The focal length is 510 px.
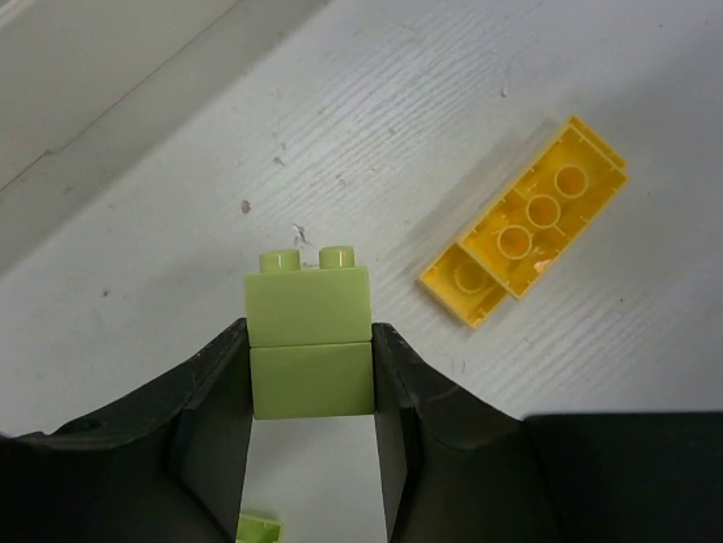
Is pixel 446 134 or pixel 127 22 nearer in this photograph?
pixel 127 22

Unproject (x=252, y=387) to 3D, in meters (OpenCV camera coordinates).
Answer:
(-0.027, 0.029, 0.127)

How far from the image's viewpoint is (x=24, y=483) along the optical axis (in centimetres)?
4.1

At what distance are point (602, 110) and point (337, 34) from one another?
0.121 meters

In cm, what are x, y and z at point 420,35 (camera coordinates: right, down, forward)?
(2.6, -10.4, 22.7)

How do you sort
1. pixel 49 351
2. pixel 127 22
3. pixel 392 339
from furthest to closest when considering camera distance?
pixel 49 351 > pixel 127 22 > pixel 392 339

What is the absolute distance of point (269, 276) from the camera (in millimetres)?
127

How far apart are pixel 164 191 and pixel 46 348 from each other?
8.2cm

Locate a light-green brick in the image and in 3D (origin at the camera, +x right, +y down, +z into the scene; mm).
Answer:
(310, 329), at (-13, 14, 128)

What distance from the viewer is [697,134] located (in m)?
0.229

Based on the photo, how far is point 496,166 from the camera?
0.733 ft

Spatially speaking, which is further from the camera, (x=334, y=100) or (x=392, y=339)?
(x=334, y=100)

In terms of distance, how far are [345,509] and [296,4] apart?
218 millimetres

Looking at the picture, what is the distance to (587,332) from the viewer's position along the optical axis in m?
0.219

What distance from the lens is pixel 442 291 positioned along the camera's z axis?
0.205 meters

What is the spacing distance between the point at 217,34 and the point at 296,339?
0.527 feet

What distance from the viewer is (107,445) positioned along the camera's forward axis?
2.17 inches

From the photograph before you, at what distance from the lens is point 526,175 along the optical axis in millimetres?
194
